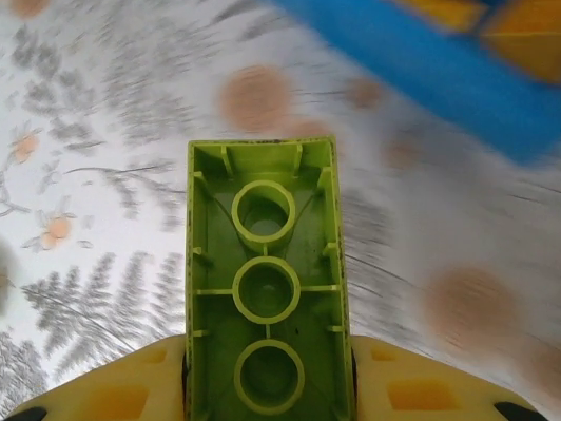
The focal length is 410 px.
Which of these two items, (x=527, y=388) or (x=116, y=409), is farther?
(x=527, y=388)

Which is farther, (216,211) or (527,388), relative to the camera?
(527,388)

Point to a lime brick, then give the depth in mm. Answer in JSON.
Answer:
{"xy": [266, 266], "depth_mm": 80}

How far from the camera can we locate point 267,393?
0.255 feet

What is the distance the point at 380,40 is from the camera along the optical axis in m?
0.17

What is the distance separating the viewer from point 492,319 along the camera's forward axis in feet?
0.60

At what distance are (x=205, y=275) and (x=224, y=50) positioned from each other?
0.586ft

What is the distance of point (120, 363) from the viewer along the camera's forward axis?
0.08 m

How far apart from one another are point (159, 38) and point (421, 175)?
0.551ft

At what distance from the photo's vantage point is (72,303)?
0.21 meters

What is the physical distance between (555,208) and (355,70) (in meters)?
0.12

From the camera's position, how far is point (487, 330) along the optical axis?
183mm

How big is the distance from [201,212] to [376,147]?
13.7 cm

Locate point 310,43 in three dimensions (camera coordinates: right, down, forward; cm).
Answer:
(1.6, -9.1, 22.4)

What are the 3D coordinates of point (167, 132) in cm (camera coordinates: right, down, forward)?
(-6.3, -4.3, 22.5)

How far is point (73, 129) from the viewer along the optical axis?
23.4cm

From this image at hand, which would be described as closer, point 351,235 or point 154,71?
point 351,235

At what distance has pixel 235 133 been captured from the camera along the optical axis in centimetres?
21.9
